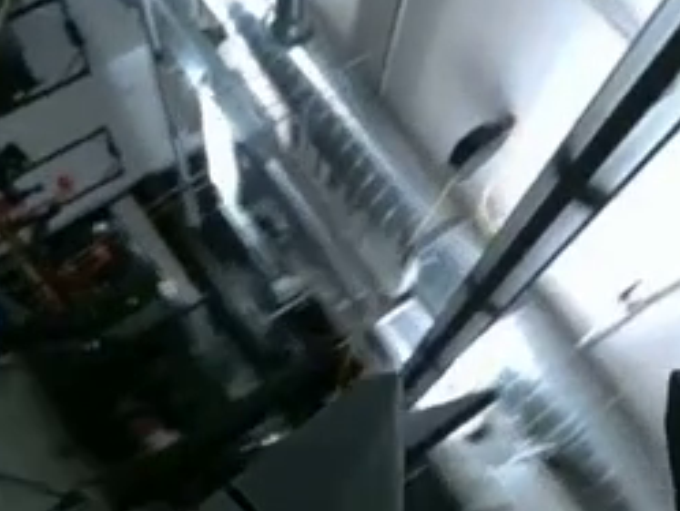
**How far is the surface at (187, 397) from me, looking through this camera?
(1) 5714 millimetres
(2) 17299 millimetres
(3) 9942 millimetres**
(1) 5714 millimetres

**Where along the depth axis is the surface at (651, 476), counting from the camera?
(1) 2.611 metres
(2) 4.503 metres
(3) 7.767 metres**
(2) 4.503 metres

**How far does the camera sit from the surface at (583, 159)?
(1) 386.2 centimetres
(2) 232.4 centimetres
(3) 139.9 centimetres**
(2) 232.4 centimetres

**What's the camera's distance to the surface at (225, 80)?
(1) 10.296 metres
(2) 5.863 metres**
(2) 5.863 metres

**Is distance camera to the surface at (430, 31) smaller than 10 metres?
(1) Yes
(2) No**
(1) Yes

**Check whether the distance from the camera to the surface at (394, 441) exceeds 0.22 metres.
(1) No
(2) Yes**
(1) No

